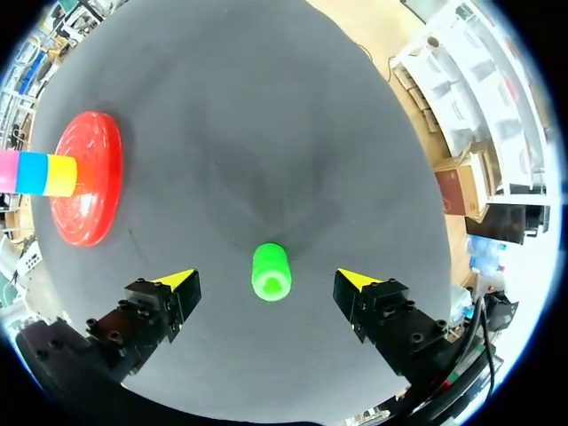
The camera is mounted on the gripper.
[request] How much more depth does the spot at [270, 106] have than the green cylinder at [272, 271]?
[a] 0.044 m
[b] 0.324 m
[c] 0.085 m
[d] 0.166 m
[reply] [a]
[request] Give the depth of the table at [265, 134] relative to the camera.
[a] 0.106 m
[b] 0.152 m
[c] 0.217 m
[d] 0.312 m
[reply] [b]
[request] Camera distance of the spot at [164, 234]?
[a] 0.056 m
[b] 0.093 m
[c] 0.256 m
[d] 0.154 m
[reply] [d]
